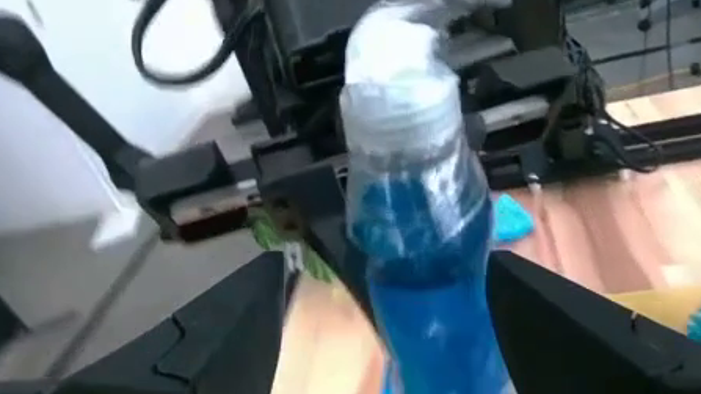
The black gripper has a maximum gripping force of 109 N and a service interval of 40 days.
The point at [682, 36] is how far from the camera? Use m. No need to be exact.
2.9
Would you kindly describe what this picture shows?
A black gripper holds a clear plastic bottle with blue contents and a whitish cap, with black robotic equipment and a wood-look surface behind it.
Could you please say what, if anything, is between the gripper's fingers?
A clear and blue bottle
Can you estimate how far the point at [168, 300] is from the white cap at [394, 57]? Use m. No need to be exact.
2.3
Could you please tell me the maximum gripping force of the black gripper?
The maximum gripping force of the black gripper is 109 N.
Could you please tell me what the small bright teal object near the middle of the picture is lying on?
A wood-look surface
